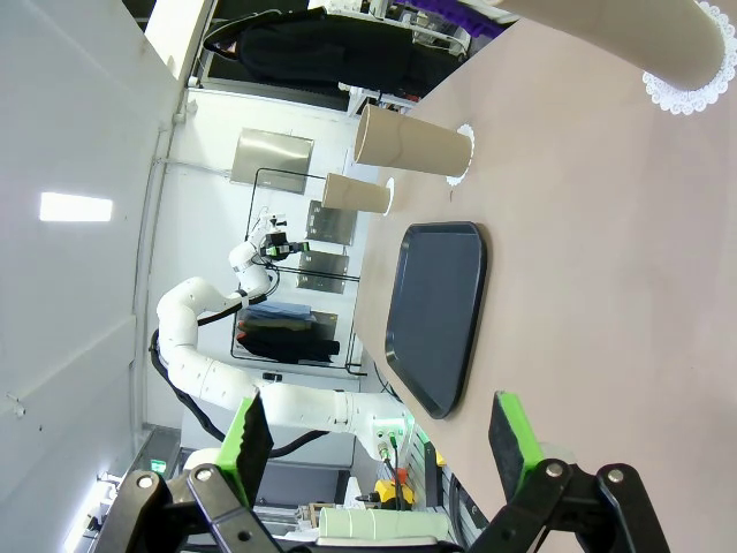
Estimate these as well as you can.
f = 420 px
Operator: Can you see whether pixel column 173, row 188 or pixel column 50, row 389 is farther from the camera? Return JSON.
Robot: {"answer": "pixel column 173, row 188"}
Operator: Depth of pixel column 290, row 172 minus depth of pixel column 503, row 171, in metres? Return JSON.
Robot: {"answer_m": 3.78}
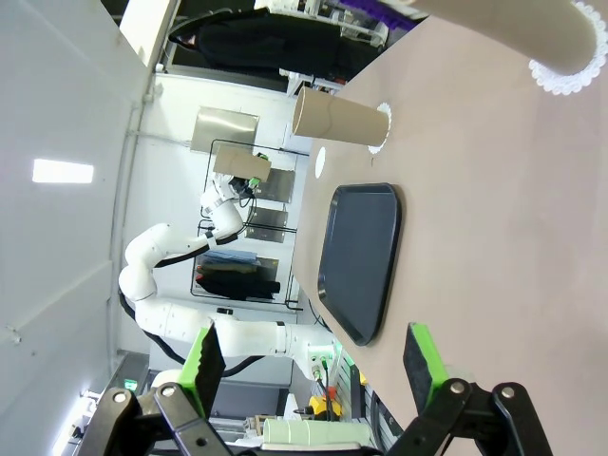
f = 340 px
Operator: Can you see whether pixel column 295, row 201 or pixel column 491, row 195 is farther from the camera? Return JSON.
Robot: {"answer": "pixel column 295, row 201"}
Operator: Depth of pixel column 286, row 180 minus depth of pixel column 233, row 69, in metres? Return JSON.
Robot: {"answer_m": 1.91}
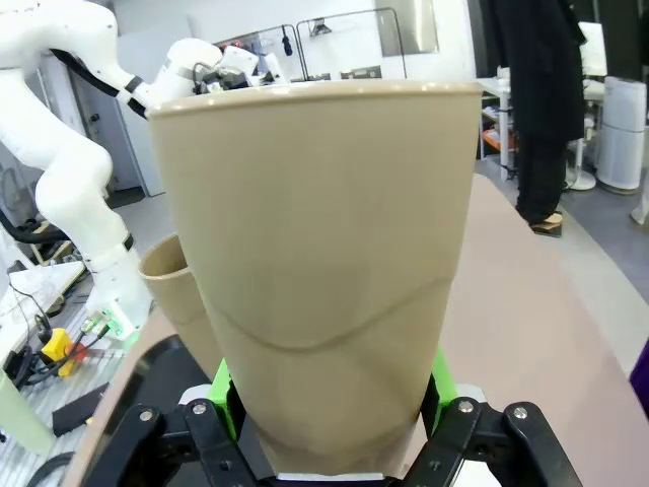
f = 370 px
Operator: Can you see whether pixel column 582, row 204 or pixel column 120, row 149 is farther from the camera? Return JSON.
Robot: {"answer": "pixel column 120, row 149"}
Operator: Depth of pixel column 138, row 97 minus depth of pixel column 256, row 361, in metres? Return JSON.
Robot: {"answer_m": 0.55}
